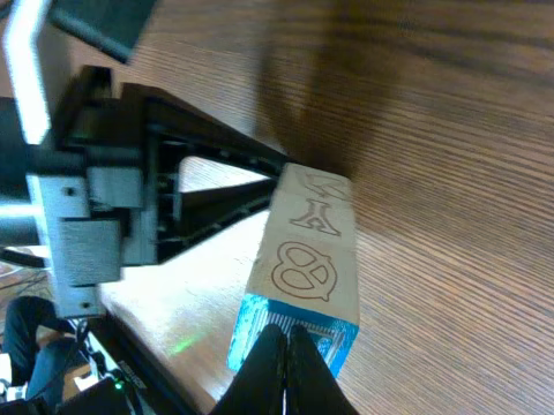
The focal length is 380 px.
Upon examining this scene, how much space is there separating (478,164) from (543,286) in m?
0.05

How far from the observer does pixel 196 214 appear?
175mm

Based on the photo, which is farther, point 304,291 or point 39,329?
point 39,329

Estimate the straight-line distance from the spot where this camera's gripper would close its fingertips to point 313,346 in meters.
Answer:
0.02

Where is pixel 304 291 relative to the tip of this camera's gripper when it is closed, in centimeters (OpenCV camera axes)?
(0.6, -1.1, 1.0)

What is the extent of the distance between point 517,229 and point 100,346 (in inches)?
16.48

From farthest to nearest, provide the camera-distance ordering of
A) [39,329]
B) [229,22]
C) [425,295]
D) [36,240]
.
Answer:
[39,329] > [229,22] > [425,295] > [36,240]

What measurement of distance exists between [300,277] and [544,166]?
8.6cm

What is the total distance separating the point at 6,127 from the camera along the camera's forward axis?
12.7 cm

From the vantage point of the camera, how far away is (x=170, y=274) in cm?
31.5

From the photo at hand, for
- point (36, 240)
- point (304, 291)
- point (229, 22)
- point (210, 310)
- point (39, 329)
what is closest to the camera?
point (304, 291)

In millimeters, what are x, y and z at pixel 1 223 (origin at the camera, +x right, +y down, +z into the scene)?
(-94, 5, 128)

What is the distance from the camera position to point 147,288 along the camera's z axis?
354mm

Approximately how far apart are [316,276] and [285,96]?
0.341 ft

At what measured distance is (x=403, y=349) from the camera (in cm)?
17.2

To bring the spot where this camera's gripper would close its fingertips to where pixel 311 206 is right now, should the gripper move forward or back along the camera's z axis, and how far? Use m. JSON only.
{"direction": "forward", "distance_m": 0.049}

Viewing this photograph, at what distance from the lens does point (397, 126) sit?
0.15m

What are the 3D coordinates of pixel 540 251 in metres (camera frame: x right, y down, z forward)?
(0.089, 0.015, 0.124)

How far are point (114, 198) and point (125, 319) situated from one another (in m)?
0.35

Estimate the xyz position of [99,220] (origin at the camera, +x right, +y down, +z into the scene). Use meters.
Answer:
(-0.055, 0.004, 0.117)

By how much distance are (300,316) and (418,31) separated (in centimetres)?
10.9

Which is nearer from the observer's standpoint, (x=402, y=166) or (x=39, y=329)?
(x=402, y=166)

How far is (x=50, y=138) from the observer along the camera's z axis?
0.357 feet

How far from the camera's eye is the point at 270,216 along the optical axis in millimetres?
133

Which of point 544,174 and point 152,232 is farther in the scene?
point 152,232

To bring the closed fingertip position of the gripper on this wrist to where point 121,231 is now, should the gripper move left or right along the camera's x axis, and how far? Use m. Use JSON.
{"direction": "left", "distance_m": 0.053}

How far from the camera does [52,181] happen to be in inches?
4.06
